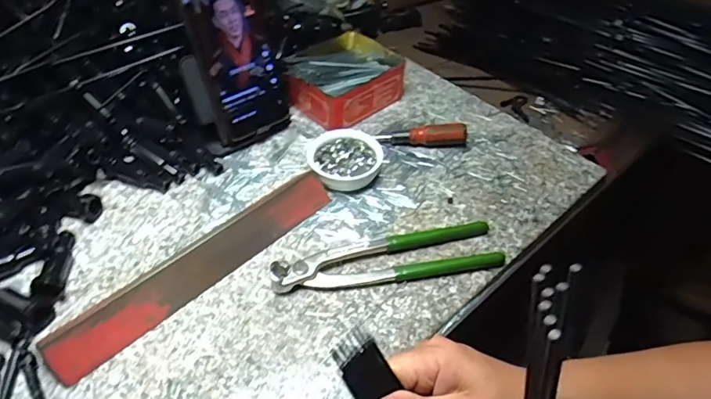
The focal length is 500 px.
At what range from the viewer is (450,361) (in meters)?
0.298

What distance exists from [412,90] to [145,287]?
39.4cm

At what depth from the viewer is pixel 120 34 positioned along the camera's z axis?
1.733ft

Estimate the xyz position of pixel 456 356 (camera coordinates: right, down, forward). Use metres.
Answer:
(0.061, 0.095, 0.301)

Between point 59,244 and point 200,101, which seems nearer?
point 59,244

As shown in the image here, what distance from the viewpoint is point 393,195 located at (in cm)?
49.7

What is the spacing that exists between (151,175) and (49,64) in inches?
5.86

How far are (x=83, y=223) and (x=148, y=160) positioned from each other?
83 mm

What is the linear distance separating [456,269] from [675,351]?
6.68 inches

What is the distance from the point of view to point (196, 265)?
41.2 centimetres

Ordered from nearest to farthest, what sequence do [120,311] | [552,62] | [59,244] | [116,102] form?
[120,311] < [59,244] < [116,102] < [552,62]

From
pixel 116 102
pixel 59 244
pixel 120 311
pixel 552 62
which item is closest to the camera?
pixel 120 311

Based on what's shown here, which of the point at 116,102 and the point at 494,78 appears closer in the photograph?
the point at 116,102

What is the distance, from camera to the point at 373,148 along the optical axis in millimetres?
512

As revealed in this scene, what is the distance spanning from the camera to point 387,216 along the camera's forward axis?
0.477 meters

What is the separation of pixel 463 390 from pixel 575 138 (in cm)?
42.1

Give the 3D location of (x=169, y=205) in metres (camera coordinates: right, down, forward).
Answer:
(-0.179, 0.006, 0.478)

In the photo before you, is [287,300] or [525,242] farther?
[525,242]

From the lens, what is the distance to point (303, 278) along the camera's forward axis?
0.406 metres

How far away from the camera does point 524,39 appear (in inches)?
27.25

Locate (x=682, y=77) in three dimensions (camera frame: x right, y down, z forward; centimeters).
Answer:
(39.2, -14.6, 59.7)

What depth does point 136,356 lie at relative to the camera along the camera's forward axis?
0.370 metres

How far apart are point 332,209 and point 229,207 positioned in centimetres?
9.9
